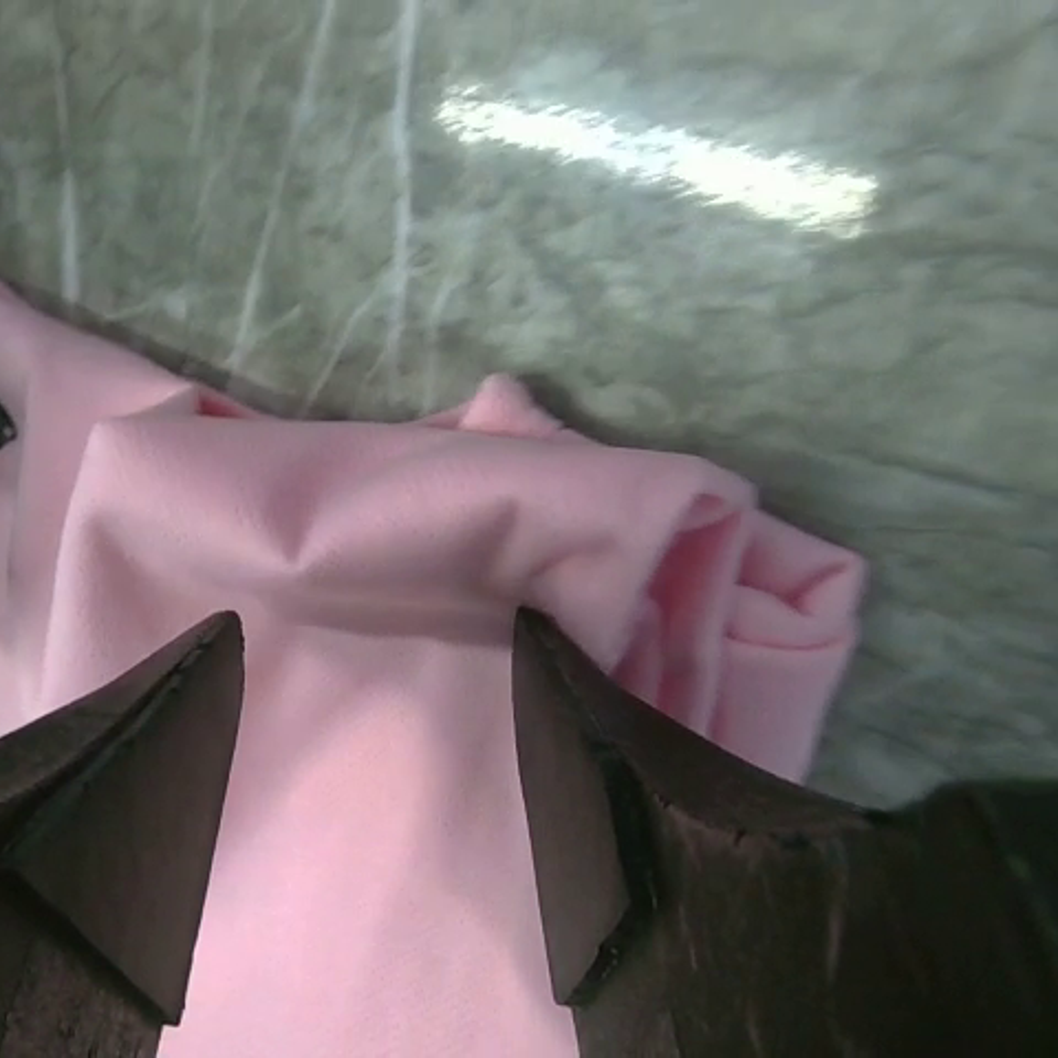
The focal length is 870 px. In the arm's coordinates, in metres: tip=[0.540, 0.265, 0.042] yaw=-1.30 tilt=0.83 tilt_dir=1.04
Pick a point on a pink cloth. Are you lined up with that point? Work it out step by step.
Pink cloth: pixel (375, 552)
Where the gripper would land, going straight down: (391, 623)
Offset right in the picture ≈ 0.003 m
Offset up in the picture ≈ 0.017 m
Picture right, in the arm's axes = (cos(yaw), sin(yaw)) = (cos(-1.30), sin(-1.30)) = (0.267, -0.964)
Picture up, in the arm's axes = (-sin(yaw), cos(yaw)) = (0.964, 0.267)
Move = offset right · picture right + offset up · picture up = 0.003 · (0.267, -0.964) + 0.017 · (0.964, 0.267) = (0.017, 0.002) m
Goal = tip + move = (0.540, 0.265) + (0.017, 0.002) = (0.557, 0.267) m
Length of the move = √(0.017² + 0.002²) = 0.017 m
Lined up (within 0.02 m)? 0.017 < 0.02, so yes
